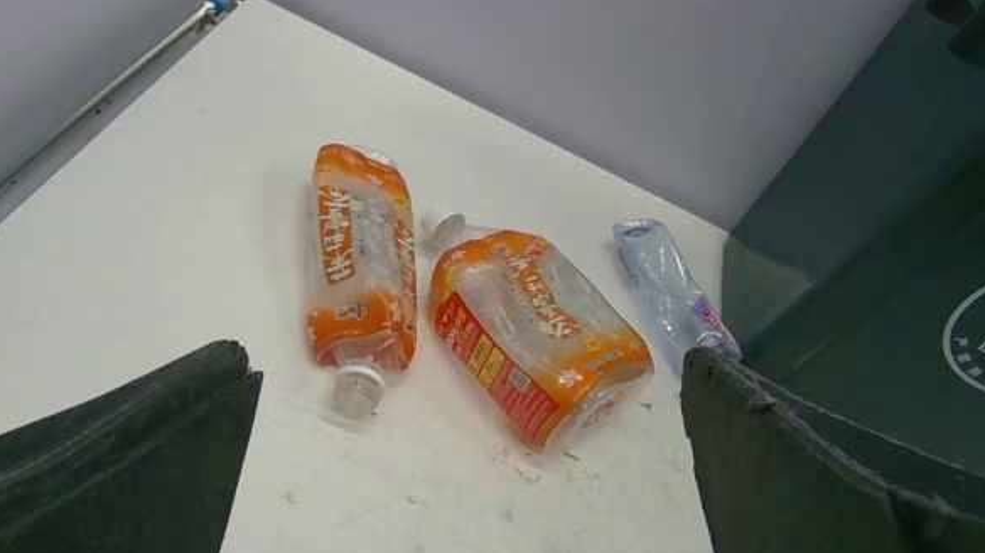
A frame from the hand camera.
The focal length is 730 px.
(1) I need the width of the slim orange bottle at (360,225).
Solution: 7.3 cm
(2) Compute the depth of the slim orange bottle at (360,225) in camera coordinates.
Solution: 49.6 cm
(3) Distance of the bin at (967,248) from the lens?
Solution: 46.1 cm
